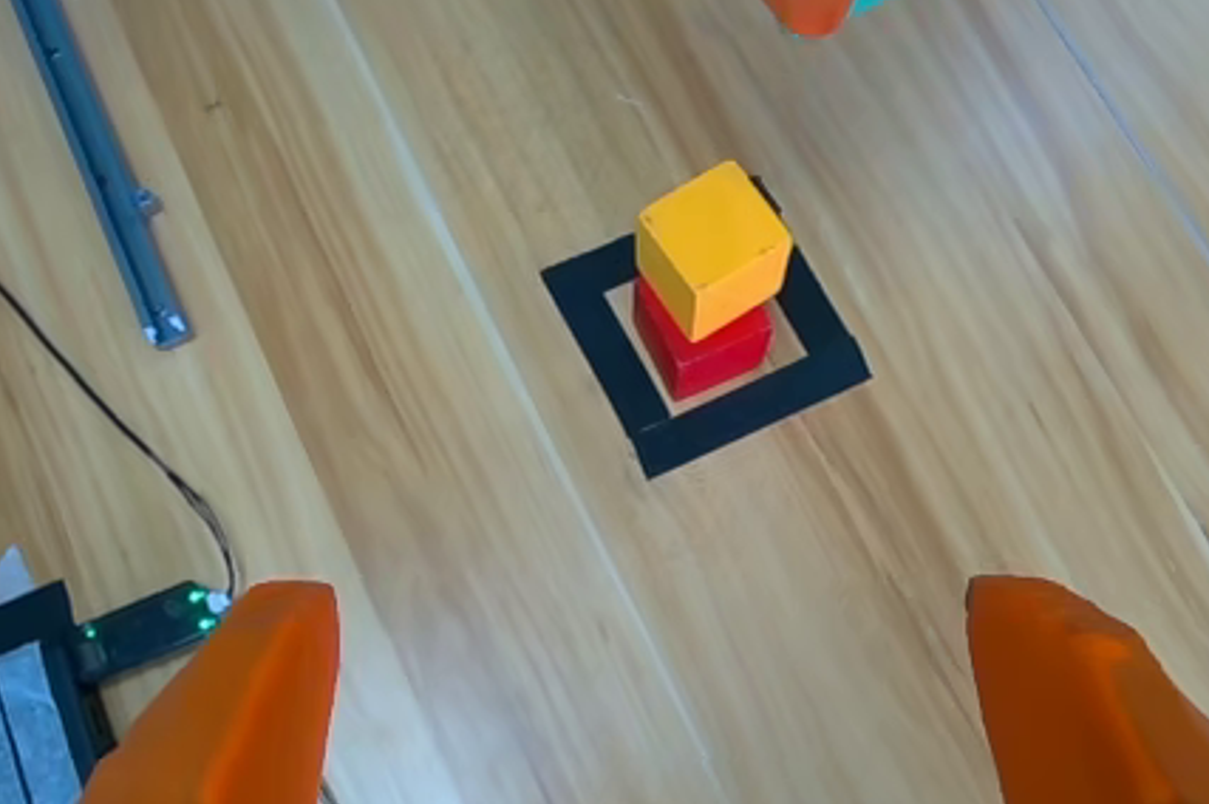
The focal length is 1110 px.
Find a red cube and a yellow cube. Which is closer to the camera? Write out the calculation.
Red cube: at (734, 349), depth ≈ 42.9 cm
Yellow cube: at (714, 247), depth ≈ 37.9 cm
Comparison: 37.9 < 42.9
Answer: yellow cube
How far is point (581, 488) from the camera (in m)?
0.448
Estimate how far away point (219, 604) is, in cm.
43.4
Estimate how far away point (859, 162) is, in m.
0.477
